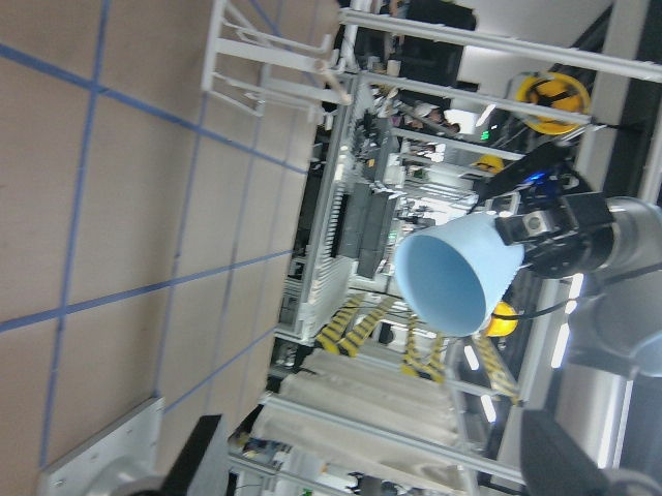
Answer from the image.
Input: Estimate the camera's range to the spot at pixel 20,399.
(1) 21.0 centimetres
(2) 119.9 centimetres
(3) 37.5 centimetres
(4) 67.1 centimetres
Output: 3
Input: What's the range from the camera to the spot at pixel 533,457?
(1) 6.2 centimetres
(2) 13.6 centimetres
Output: 2
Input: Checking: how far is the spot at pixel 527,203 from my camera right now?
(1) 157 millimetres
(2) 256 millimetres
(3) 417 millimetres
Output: 3
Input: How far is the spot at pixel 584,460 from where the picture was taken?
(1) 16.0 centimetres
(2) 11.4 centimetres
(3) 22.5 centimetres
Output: 2
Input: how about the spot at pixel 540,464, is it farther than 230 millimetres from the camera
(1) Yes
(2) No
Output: 2
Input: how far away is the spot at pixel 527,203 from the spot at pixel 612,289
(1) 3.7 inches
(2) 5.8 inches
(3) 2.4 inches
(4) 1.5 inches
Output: 2
